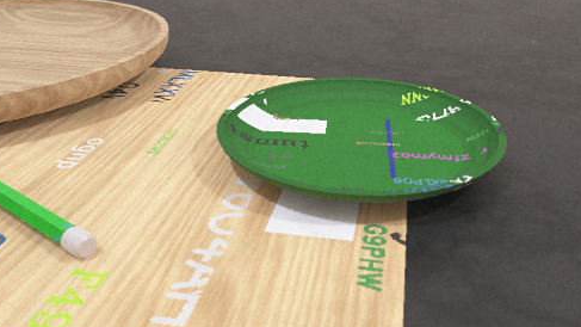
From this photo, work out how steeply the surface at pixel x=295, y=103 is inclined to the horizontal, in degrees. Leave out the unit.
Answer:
30
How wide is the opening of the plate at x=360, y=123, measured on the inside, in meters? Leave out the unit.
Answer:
0.124
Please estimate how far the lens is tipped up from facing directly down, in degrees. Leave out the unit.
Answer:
63
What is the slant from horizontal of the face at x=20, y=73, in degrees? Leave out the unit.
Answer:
0
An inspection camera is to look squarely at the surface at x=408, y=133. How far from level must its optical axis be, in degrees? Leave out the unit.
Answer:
90
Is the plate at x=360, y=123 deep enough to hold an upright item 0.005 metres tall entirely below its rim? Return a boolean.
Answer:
True
